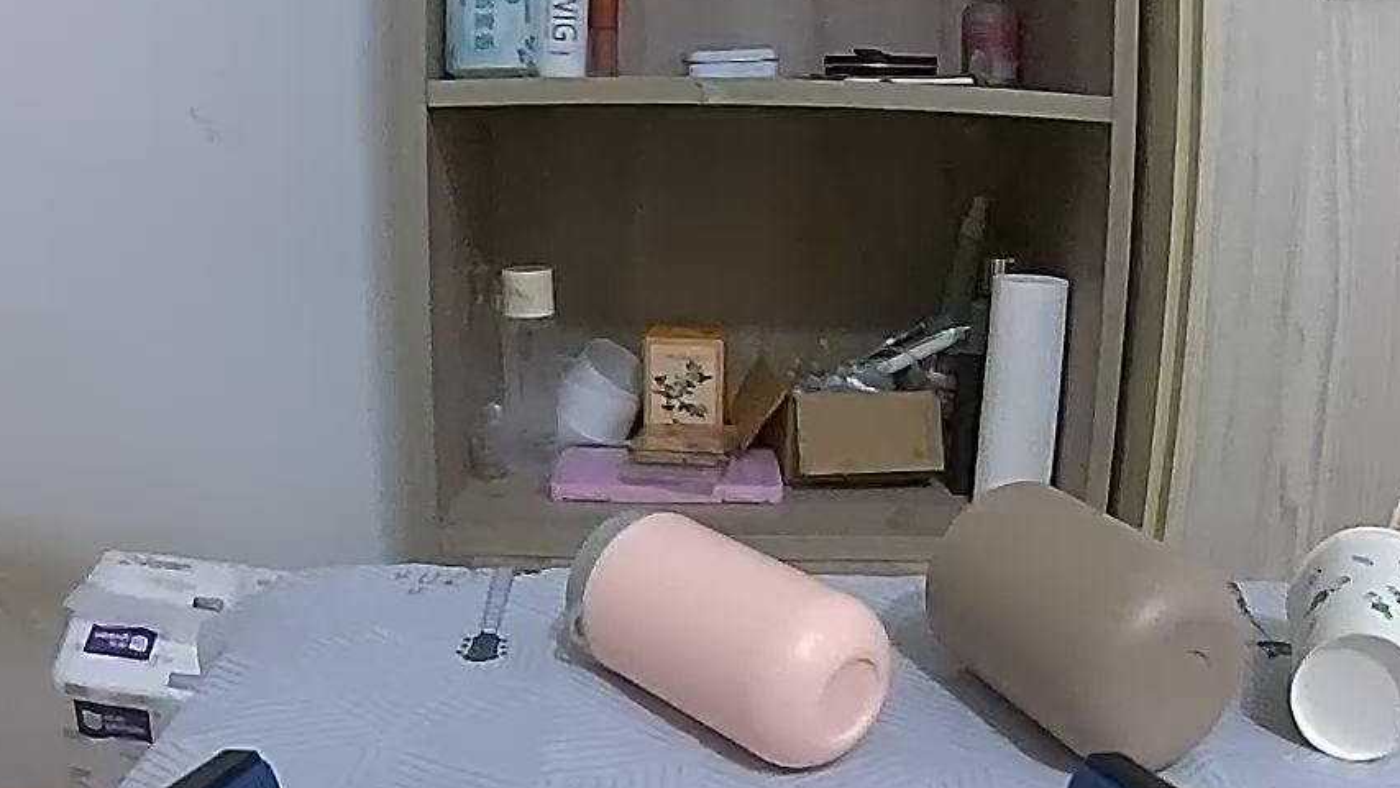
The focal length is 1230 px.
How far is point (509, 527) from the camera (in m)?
0.856
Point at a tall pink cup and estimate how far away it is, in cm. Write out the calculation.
Location: (749, 644)
Opposite edges: (687, 715), (767, 557)
Apparent size = √((767 - 687)² + (715 - 557)²) = 177 px
Actual size ≈ 5.7 cm
Distance from the camera = focal length × actual size / apparent size = 1230 × 5.7 / 177 = 39.6 cm
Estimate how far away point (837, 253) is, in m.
1.036
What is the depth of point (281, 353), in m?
1.146
